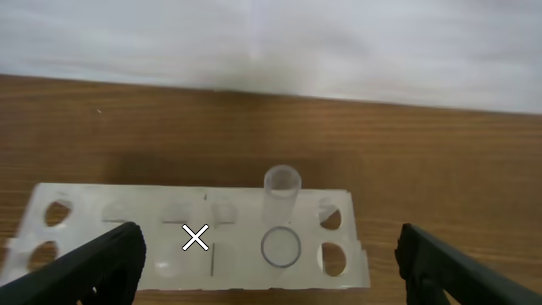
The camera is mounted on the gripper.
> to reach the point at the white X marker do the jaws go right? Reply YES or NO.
NO
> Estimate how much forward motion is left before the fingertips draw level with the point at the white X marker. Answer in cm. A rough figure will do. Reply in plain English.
I'd say 4 centimeters.
